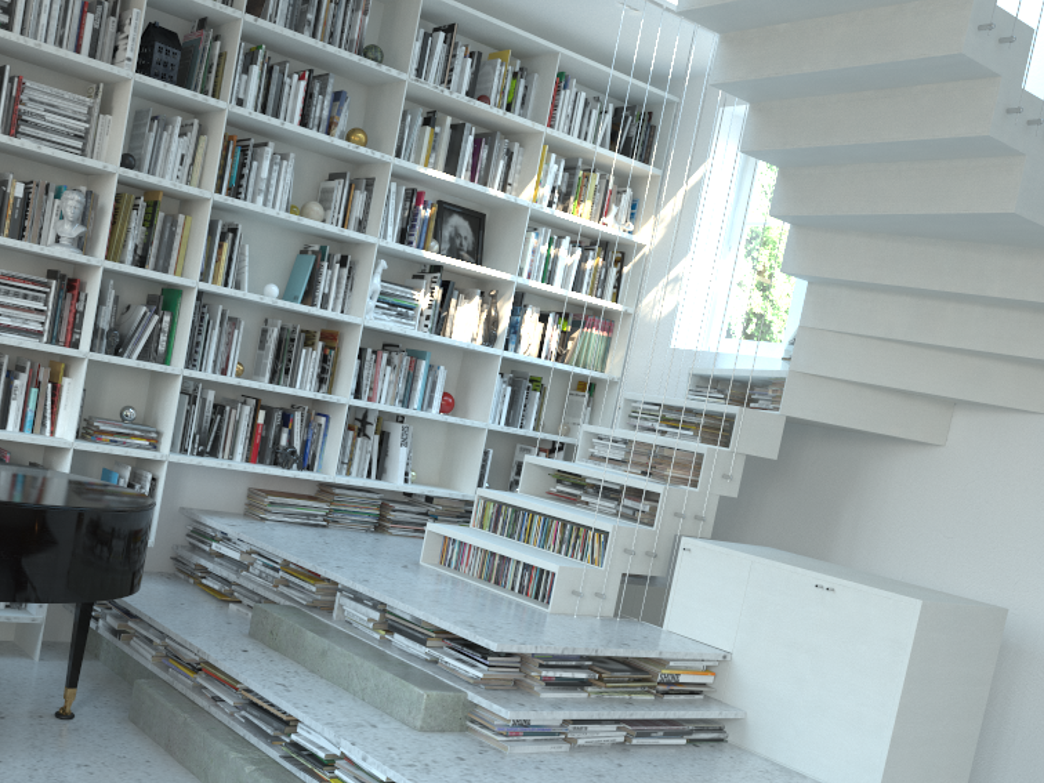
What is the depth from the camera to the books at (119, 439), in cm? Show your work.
Opposite edges: (80, 436), (158, 443)
True span across the view ≈ 32.9 cm
Span in the image = √((158 - 80)² + (443 - 436)²) = 78 px
Focal length ≈ 1220 px
Distance = focal length × true span / span in the image = 1220 × 32.9 / 78 = 514.6 cm
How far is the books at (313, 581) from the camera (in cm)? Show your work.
Opposite edges: (282, 570), (335, 590)
True span across the view ≈ 22.0 cm
Span in the image = √((335 - 282)² + (590 - 570)²) = 57 px
Distance = focal length × true span / span in the image = 1220 × 22.0 / 57 = 470.9 cm
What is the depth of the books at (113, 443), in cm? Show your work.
Opposite edges: (79, 437), (158, 450)
True span across the view ≈ 33.8 cm
Span in the image = √((158 - 79)² + (450 - 437)²) = 80 px
Distance = focal length × true span / span in the image = 1220 × 33.8 / 80 = 515.5 cm
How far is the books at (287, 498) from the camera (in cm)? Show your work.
Opposite edges: (247, 494), (328, 505)
True span across the view ≈ 38.9 cm
Span in the image = √((328 - 247)² + (505 - 494)²) = 82 px
Distance = focal length × true span / span in the image = 1220 × 38.9 / 82 = 578.8 cm
